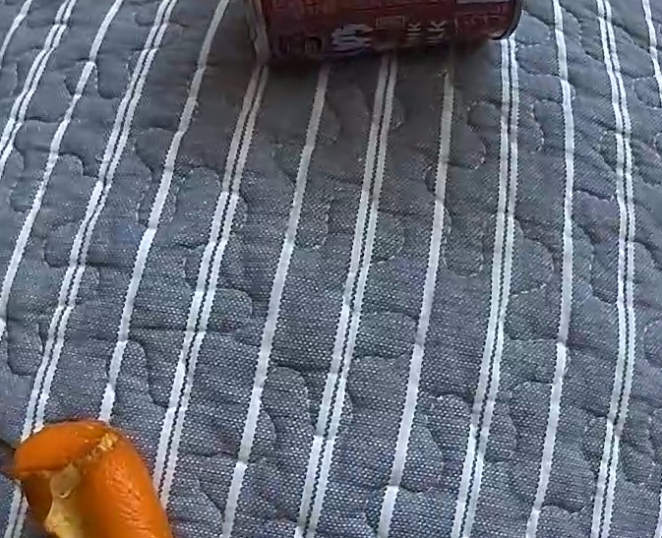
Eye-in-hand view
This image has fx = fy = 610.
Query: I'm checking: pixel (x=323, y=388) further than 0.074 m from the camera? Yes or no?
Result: Yes.
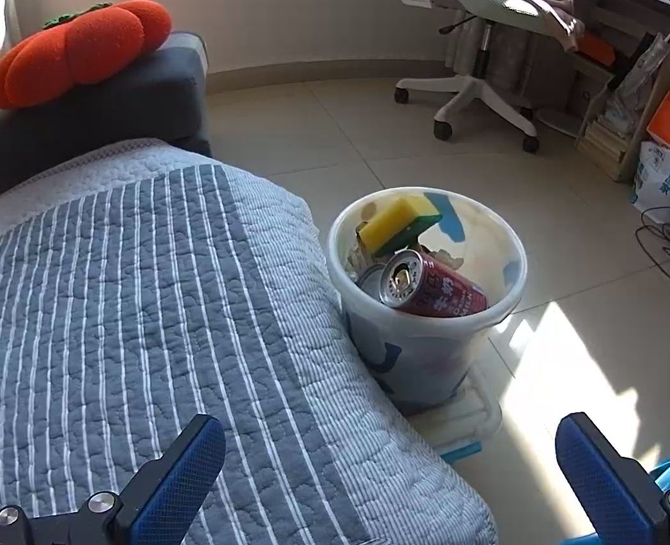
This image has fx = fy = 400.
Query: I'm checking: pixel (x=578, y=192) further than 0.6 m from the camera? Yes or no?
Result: Yes.
